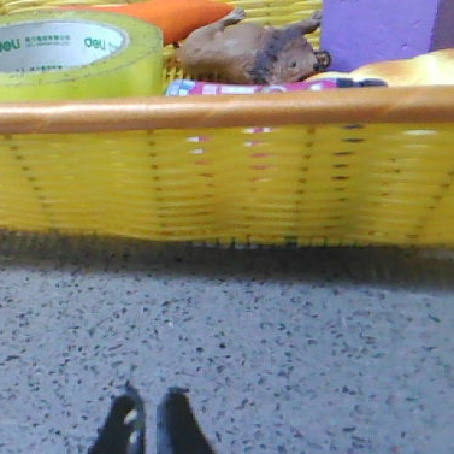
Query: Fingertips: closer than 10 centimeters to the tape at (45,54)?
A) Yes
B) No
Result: B)
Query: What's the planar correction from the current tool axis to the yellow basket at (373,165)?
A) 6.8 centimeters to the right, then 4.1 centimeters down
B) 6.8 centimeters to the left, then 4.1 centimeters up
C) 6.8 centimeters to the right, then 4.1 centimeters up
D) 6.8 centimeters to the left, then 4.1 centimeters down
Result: C)
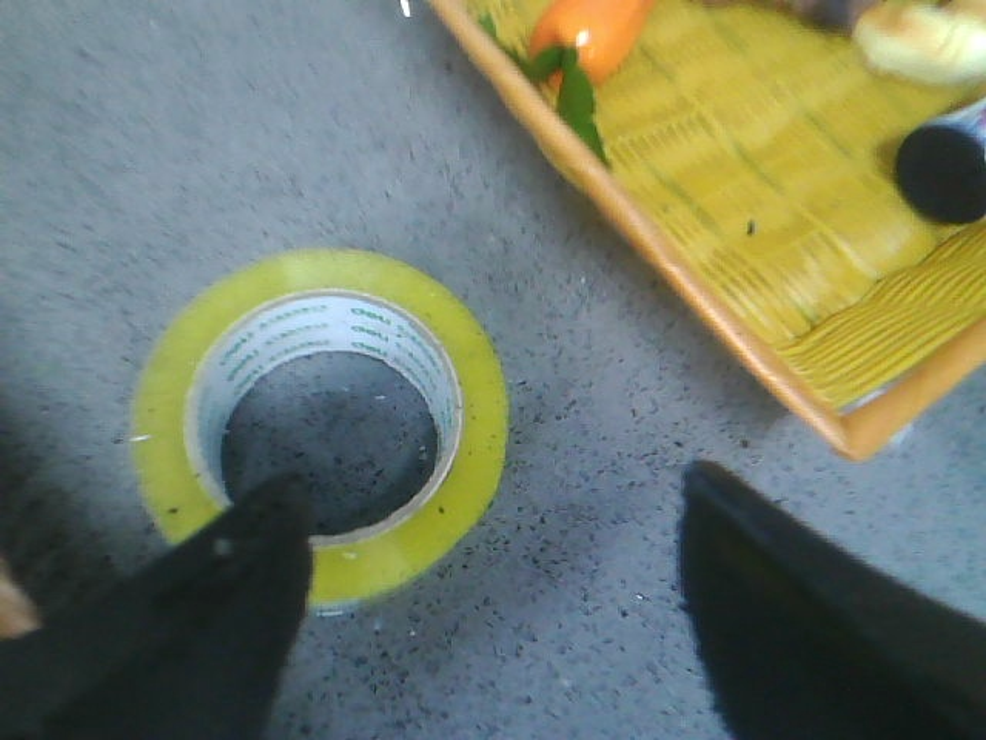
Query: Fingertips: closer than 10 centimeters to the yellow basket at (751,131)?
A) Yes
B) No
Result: B)
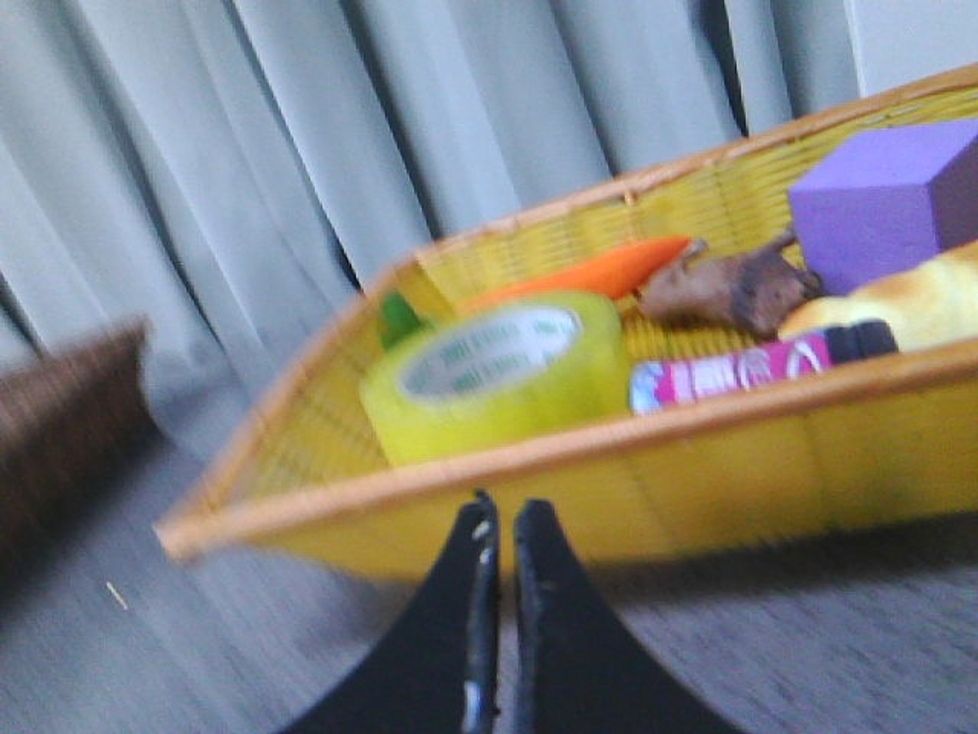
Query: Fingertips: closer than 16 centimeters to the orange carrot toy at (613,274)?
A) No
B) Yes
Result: A)
